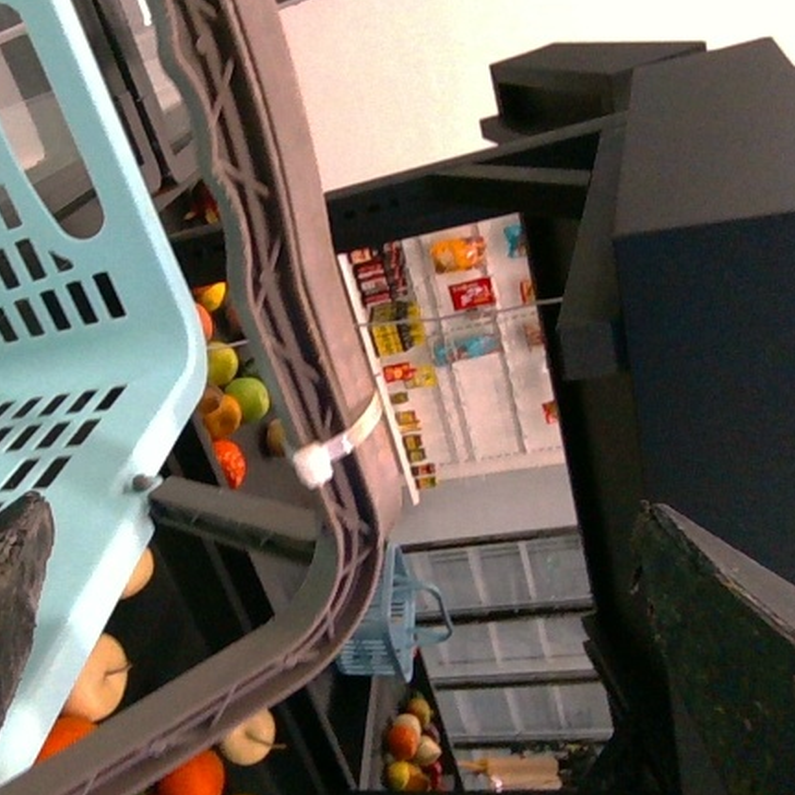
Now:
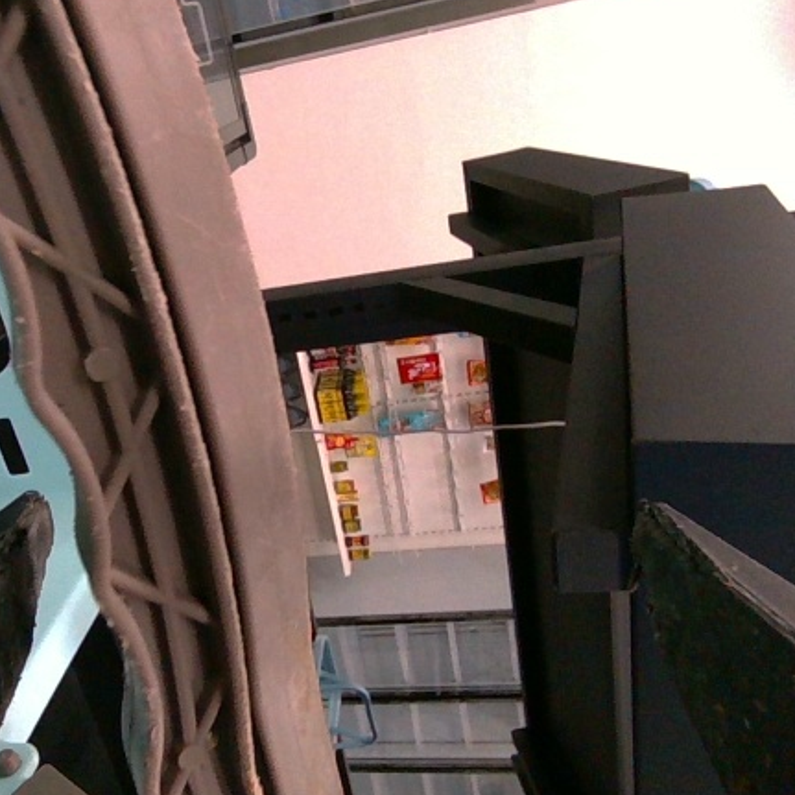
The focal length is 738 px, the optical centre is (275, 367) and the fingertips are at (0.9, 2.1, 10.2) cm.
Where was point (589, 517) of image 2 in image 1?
[588, 313]
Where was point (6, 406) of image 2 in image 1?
[104, 261]
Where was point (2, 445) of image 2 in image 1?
[104, 294]
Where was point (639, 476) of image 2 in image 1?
[622, 267]
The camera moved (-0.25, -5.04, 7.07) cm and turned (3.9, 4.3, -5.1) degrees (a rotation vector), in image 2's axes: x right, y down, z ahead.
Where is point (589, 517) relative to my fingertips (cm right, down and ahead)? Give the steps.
Same point in image 1: (588, 313)
Lens distortion: small
With the camera's turn undone = (588, 313) rotated by (-3.9, -4.3, 5.1) degrees = (525, 389)
Shift in y = 389 − 517 = -128 px
Pixels from centre = 389 − 367 = 22 px
Depth = (focal length × move down − pixels from centre × move ahead) / shift = (738 × (-5.04) − 22 × 7.07) / (-128) = (-3719.52 − 155.54) / (-128) = -3875.06 / (-128) = 30.3 cm
Right of the camera = (x − centre x) × depth / focal length = (589 − 275) × 30.3 / 738 = 12.9 cm
Down from the camera = (y − centre y) × depth / focal length = (517 − 367) × 30.3 / 738 = 6.2 cm
Offset = (right, down, depth) − fingertips = (12.9, 6.2, 30.3) − (0.9, 2.1, 10.2) = (12.0, 4.1, 20.1) cm
Is that point where the fingertips would close? no
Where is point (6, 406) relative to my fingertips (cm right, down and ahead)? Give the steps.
Same point in image 1: (104, 261)
Lens distortion: small
With the camera's turn undone = (104, 261) rotated by (-3.9, -4.3, 5.1) degrees = (54, 293)
Shift in y = 293 − 406 = -113 px
Pixels from centre = 293 − 367 = -74 px
Depth = (focal length × move down − pixels from centre × move ahead) / shift = (738 × (-5.04) − (-74) × 7.07) / (-113) = (-3719.52 − (-523.18)) / (-113) = -3196.34 / (-113) = 28.3 cm
Right of the camera = (x − centre x) × depth / focal length = (6 − 275) × 28.3 / 738 = -10.3 cm
Down from the camera = (y − centre y) × depth / focal length = (406 − 367) × 28.3 / 738 = 1.5 cm
Offset = (right, down, depth) − fingertips = (-10.3, 1.5, 28.3) − (0.9, 2.1, 10.2) = (-11.2, -0.6, 18.1) cm
Is that point where the fingertips would close? no
